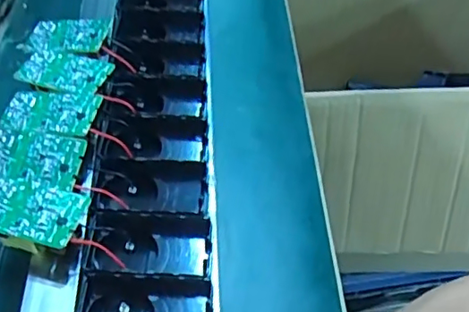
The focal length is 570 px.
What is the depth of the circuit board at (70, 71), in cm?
40.5
